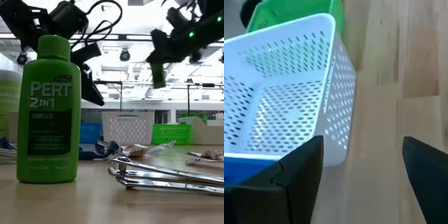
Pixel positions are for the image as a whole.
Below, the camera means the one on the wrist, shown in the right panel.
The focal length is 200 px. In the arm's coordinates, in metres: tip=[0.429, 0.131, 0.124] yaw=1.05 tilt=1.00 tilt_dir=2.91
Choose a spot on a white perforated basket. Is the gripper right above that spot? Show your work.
White perforated basket: at (264, 102)
Going straight down, the gripper lands at: (402, 190)
Offset right in the picture ≈ -0.183 m
Offset up in the picture ≈ 0.142 m
Picture right, in the arm's axes = (cos(yaw), sin(yaw)) = (cos(1.05), sin(1.05)) = (0.498, 0.867)
Picture up, in the arm's axes = (-sin(yaw), cos(yaw)) = (-0.867, 0.498)
Move = offset right * picture right + offset up * picture up = -0.183 * (0.498, 0.867) + 0.142 * (-0.867, 0.498) = (-0.214, -0.088) m
Goal = tip + move = (0.429, 0.131) + (-0.214, -0.088) = (0.215, 0.043) m
Length of the move = sqrt((-0.214)^2 + (-0.088)^2) = 0.231 m
Lined up (within 0.02 m)? 0.231 >= 0.02, so no
